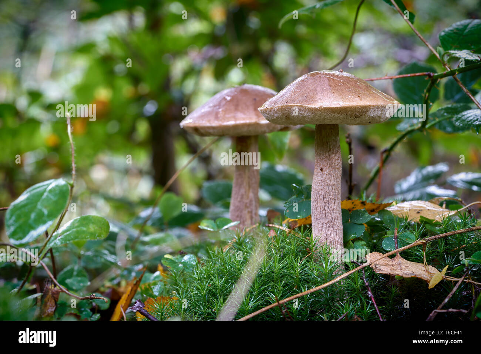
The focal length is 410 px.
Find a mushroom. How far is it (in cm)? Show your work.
Pixel: (326, 117)
Opposite edges: (325, 242), (329, 70)
Apparent size = sqrt((329 - 325)^2 + (242 - 70)^2) = 172 px
Actual size ≈ 12.5 cm
Distance from the camera = focal length * actual size / apparent size = 410 * 12.5 / 172 = 29.8 cm
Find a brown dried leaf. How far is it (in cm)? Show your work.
Pixel: (400, 267)
Opposite edges: (367, 259), (440, 273)
Apparent size = sqrt((440 - 367)^2 + (273 - 259)^2) = 74 px
Actual size ≈ 5.2 cm
Distance from the camera = focal length * actual size / apparent size = 410 * 5.2 / 74 = 28.8 cm
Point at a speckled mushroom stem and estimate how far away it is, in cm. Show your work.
Pixel: (327, 187)
Opposite edges: (326, 124), (327, 243)
Apparent size = sqrt((327 - 326)^2 + (243 - 124)^2) = 119 px
Actual size ≈ 9.4 cm
Distance from the camera = focal length * actual size / apparent size = 410 * 9.4 / 119 = 32.4 cm
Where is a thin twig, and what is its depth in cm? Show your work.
Pixel: (70, 186)
Opposite edges: (41, 254), (70, 116)
Apparent size = sqrt((70 - 41)^2 + (254 - 116)^2) = 141 px
Actual size ≈ 10.8 cm
Distance from the camera = focal length * actual size / apparent size = 410 * 10.8 / 141 = 31.4 cm
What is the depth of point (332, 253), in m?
0.311
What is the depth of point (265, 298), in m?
0.286
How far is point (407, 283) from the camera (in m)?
0.293
